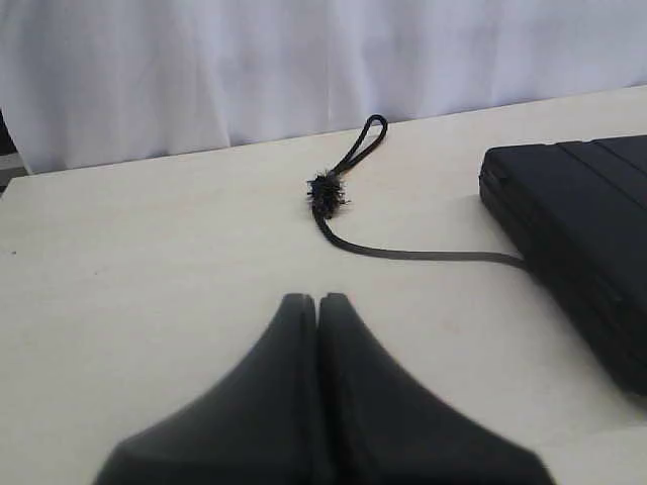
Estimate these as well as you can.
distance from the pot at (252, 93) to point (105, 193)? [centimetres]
Not found.
Give the pixel coordinates of a knot.
(326, 193)
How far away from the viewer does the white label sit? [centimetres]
No white label in view.
Report the point-to-point distance between point (332, 371) and point (162, 24). [centimetres]
56.8
